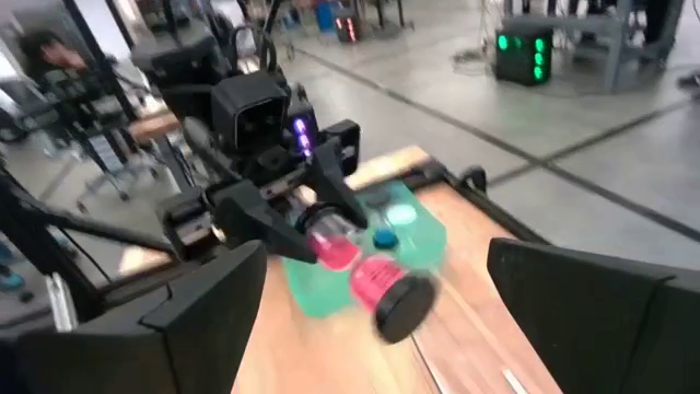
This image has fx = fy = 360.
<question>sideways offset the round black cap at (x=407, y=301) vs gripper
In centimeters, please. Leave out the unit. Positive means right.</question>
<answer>2.3</answer>
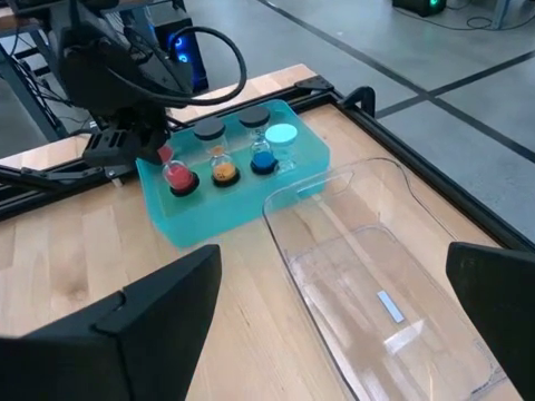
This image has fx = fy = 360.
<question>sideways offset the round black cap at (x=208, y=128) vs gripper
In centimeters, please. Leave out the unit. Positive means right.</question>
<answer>-14.7</answer>
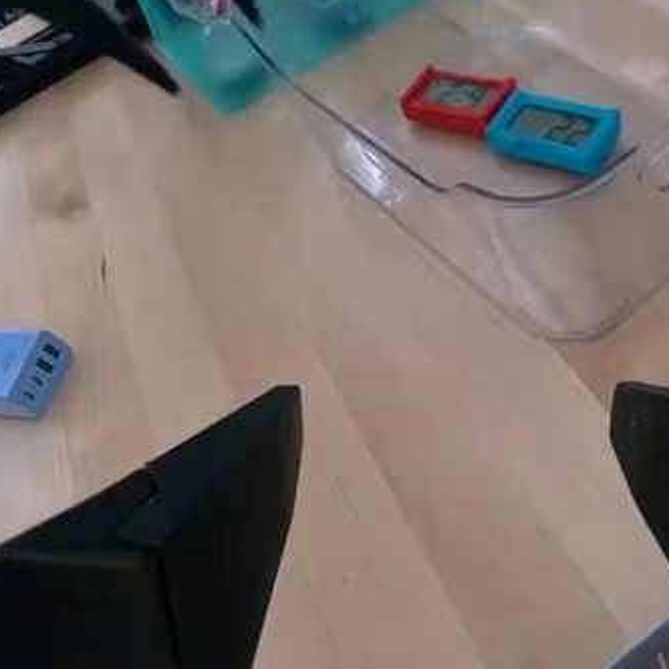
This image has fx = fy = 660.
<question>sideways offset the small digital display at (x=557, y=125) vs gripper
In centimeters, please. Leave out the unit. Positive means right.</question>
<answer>6.9</answer>
